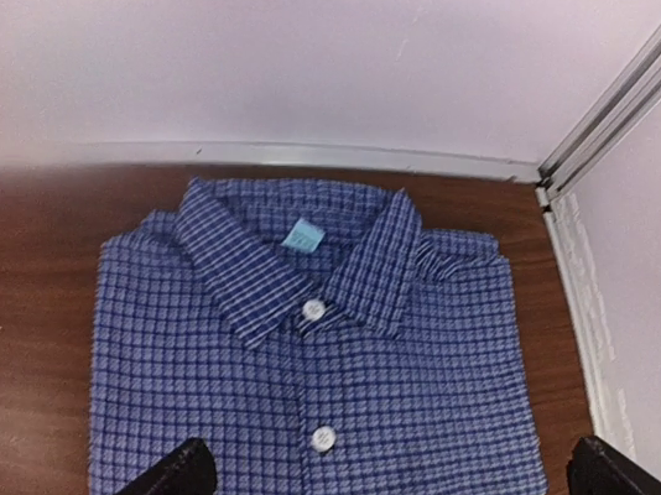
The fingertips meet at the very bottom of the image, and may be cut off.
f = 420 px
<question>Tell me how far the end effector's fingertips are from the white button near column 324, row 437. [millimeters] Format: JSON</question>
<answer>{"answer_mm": 138}</answer>
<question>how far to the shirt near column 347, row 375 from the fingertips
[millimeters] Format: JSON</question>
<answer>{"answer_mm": 149}</answer>
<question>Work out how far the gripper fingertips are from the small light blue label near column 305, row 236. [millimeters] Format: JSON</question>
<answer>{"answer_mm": 192}</answer>
